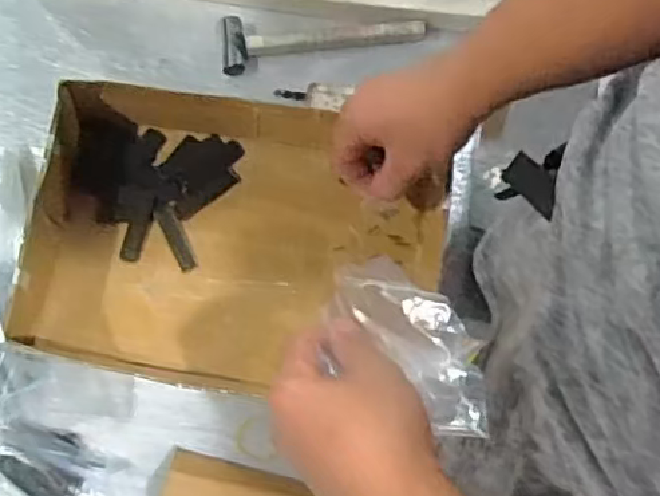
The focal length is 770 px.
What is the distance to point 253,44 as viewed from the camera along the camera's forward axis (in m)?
0.675

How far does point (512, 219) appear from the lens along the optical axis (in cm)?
52.6

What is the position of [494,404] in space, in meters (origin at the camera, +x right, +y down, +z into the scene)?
(0.106, 0.101, 0.499)

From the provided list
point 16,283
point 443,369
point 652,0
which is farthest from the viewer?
point 16,283

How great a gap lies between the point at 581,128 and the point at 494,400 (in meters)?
0.194

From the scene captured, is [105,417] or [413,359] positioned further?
[105,417]

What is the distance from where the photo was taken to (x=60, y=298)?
0.601m

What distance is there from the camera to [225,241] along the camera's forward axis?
627 mm

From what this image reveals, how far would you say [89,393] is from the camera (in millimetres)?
600

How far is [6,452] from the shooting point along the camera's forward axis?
56.5cm

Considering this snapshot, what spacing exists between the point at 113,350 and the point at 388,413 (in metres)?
0.296

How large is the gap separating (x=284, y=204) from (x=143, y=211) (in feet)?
0.383

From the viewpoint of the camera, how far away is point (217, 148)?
651mm

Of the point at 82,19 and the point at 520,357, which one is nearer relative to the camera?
the point at 520,357

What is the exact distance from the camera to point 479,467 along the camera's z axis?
0.494 m

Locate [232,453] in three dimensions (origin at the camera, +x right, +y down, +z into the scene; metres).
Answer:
(-0.076, 0.160, 0.593)

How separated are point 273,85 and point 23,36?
0.765 feet

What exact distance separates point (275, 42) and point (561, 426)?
42.9cm

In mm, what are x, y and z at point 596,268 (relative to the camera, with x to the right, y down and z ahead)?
(119, 9, 348)

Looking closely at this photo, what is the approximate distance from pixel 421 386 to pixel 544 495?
93 millimetres

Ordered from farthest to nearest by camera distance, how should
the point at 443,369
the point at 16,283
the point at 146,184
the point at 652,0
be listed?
the point at 146,184 → the point at 16,283 → the point at 443,369 → the point at 652,0

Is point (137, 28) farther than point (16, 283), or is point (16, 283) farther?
point (137, 28)

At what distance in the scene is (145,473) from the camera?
23.04 inches
